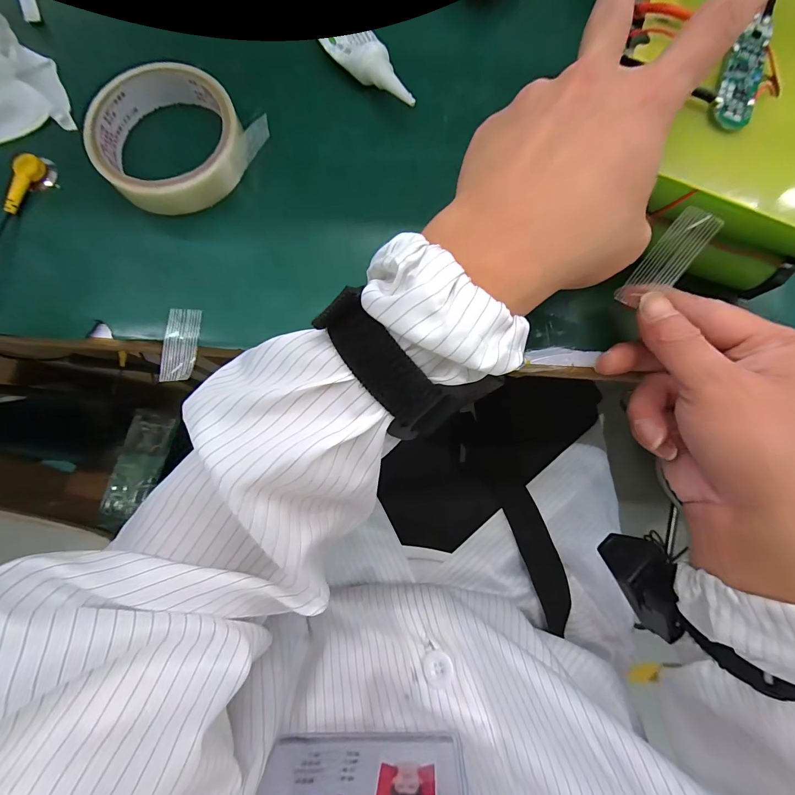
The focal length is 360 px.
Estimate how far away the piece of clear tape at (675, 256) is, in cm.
19.0
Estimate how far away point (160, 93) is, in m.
0.220
